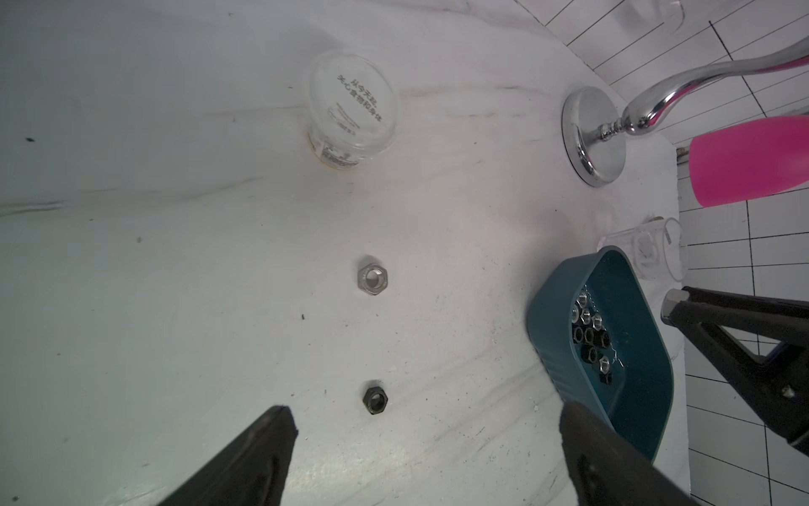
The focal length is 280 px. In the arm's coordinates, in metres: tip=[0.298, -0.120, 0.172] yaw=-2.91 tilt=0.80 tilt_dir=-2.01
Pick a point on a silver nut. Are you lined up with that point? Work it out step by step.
Silver nut: at (372, 276)
Where the gripper would land, going straight down: (313, 345)
Gap right in the picture ~ 0.047 m
Gap up in the picture ~ 0.052 m
Picture right, in the arm's axes = (cos(yaw), sin(yaw)) = (cos(-2.91), sin(-2.91)) = (-0.973, -0.230)
Picture up, in the arm's axes = (-sin(yaw), cos(yaw)) = (0.230, -0.973)
Move = gap right * picture right + gap up * picture up = 0.047 * (-0.973, -0.230) + 0.052 * (0.230, -0.973) = (-0.034, -0.061) m
Goal = tip + move = (0.298, -0.120) + (-0.034, -0.061) = (0.264, -0.181) m
Distance to move = sqrt((-0.034)**2 + (-0.061)**2) = 0.070 m
Lined up (within 0.02 m)? 0.070 >= 0.02, so no
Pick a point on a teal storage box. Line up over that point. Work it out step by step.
Teal storage box: at (630, 403)
Where the gripper would land, going straight down: (313, 345)
Gap right in the picture ~ 0.419 m
Gap up in the picture ~ -0.107 m
Picture right, in the arm's axes = (cos(yaw), sin(yaw)) = (cos(-2.91), sin(-2.91)) = (-0.973, -0.230)
Picture up, in the arm's axes = (-sin(yaw), cos(yaw)) = (0.230, -0.973)
Move = gap right * picture right + gap up * picture up = 0.419 * (-0.973, -0.230) + (-0.107) * (0.230, -0.973) = (-0.432, 0.008) m
Goal = tip + move = (0.298, -0.120) + (-0.432, 0.008) = (-0.134, -0.112) m
Distance to move = sqrt((-0.432)**2 + 0.008**2) = 0.432 m
Lined up before the move (within 0.02 m)? 0.432 >= 0.02, so no
